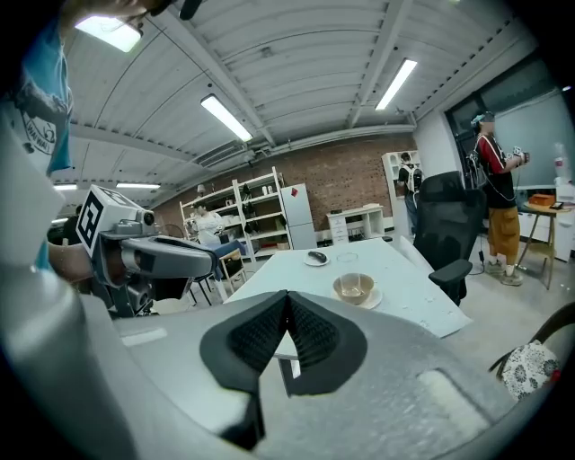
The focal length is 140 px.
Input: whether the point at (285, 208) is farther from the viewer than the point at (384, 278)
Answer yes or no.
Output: yes
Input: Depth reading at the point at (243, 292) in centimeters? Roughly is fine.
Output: around 52 centimeters
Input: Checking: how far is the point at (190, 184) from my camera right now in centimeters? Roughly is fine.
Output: around 390 centimeters
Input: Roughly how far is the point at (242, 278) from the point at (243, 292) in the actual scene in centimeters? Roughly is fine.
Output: around 154 centimeters
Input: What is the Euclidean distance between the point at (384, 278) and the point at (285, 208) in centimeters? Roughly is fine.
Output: around 253 centimeters
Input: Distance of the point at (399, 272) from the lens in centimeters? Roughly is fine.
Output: around 39 centimeters
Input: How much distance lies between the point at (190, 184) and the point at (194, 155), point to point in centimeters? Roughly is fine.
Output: around 157 centimeters
